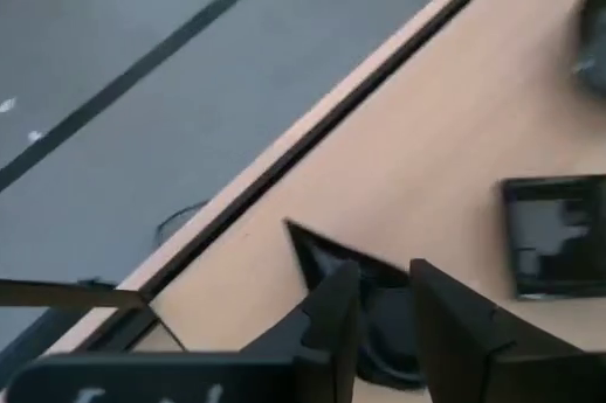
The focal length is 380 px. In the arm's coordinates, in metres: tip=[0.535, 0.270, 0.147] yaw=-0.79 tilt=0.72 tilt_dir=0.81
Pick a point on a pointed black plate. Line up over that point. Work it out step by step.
Pointed black plate: at (388, 361)
Going straight down, the gripper lands at: (378, 313)
Gap right in the picture ≈ 0.004 m
Gap up in the picture ≈ -0.023 m
Picture right, in the arm's axes = (cos(yaw), sin(yaw)) = (cos(-0.79), sin(-0.79)) = (0.704, -0.710)
Picture up, in the arm's axes = (-sin(yaw), cos(yaw)) = (0.710, 0.704)
Move = gap right × picture right + gap up × picture up = 0.004 × (0.704, -0.710) + (-0.023) × (0.710, 0.704) = (-0.014, -0.019) m
Goal = tip + move = (0.535, 0.270) + (-0.014, -0.019) = (0.521, 0.251) m
Length of the move = √((-0.014)² + (-0.019)²) = 0.024 m
Lined up already (within 0.02 m)? 0.024 ≥ 0.02, so no
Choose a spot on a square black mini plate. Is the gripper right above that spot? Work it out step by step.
Square black mini plate: at (571, 252)
Going straight down, the gripper lands at: (378, 313)
Gap right in the picture ≈ 0.098 m
Gap up in the picture ≈ 0.028 m
Picture right, in the arm's axes = (cos(yaw), sin(yaw)) = (cos(-0.79), sin(-0.79)) = (0.704, -0.710)
Picture up, in the arm's axes = (-sin(yaw), cos(yaw)) = (0.710, 0.704)
Move = gap right × picture right + gap up × picture up = 0.098 × (0.704, -0.710) + 0.028 × (0.710, 0.704) = (0.089, -0.050) m
Goal = tip + move = (0.535, 0.270) + (0.089, -0.050) = (0.624, 0.220) m
Length of the move = √(0.089² + (-0.050)²) = 0.102 m
Lined up (within 0.02 m)? 0.102 ≥ 0.02, so no
